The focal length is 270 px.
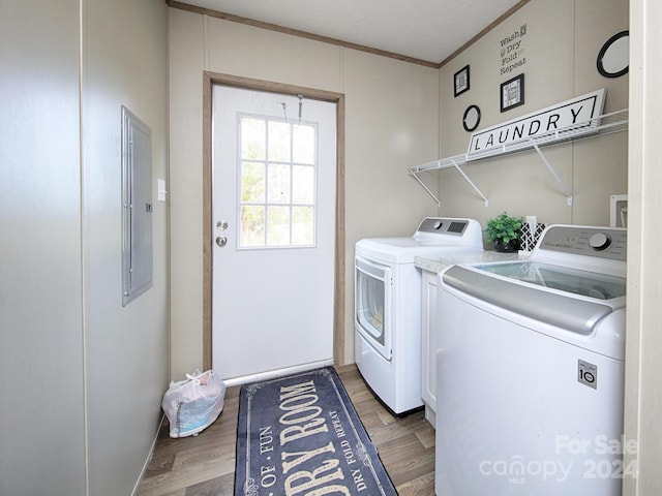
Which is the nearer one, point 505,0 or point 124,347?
point 124,347

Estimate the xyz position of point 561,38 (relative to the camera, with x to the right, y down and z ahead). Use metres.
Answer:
(1.21, -1.10, 1.44)

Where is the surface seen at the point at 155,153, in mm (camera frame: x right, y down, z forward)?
(-928, -501, 1450)

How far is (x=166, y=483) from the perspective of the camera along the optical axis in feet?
3.99

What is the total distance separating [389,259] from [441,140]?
55.0 inches

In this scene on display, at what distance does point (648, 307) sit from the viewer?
0.49 metres

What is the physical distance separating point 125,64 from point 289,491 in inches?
74.0

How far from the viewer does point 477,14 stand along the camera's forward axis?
1745mm

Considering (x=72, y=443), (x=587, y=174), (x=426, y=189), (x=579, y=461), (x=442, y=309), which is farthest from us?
(x=426, y=189)

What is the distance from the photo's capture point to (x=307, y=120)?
2037 mm

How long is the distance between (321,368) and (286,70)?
2199 millimetres

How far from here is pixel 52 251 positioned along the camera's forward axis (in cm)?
66

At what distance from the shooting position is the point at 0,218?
521mm

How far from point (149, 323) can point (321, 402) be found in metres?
1.10

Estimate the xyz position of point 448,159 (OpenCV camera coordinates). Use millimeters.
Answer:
(773, -583, 1806)

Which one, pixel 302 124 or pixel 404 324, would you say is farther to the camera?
pixel 302 124

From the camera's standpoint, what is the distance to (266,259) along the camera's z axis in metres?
1.98

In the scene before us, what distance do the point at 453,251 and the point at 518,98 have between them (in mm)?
1012

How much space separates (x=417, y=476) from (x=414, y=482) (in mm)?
33

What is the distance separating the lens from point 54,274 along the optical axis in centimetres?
67

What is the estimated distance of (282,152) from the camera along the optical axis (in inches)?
78.5

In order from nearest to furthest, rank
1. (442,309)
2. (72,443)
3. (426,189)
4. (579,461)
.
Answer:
(579,461) < (72,443) < (442,309) < (426,189)

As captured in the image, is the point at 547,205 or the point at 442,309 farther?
the point at 547,205
